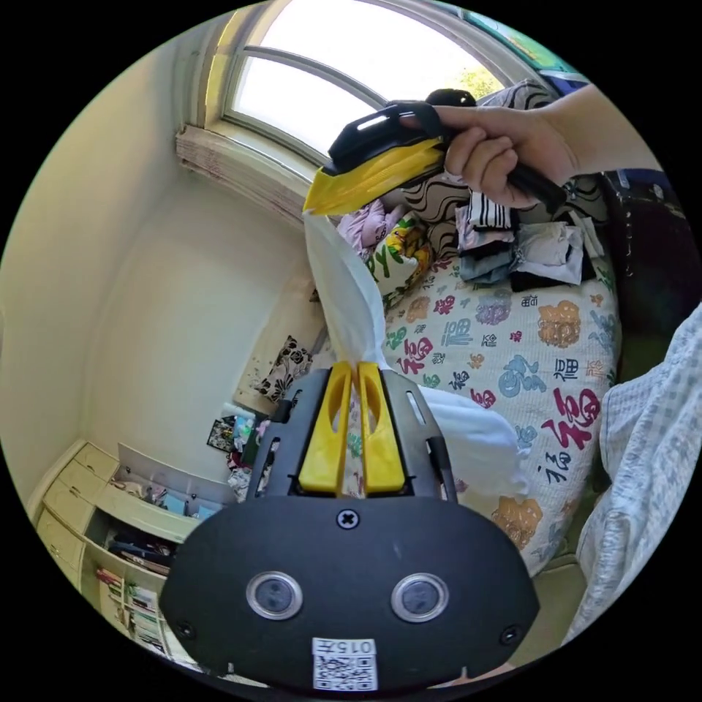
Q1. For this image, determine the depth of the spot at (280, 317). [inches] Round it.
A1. 88in

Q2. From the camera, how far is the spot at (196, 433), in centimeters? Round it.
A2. 187cm

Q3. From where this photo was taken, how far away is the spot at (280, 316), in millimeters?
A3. 2226mm

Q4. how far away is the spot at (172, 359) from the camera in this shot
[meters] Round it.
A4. 1.71m

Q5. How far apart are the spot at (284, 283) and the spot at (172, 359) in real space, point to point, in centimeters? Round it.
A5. 155cm

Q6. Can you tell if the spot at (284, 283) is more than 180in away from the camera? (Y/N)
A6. N

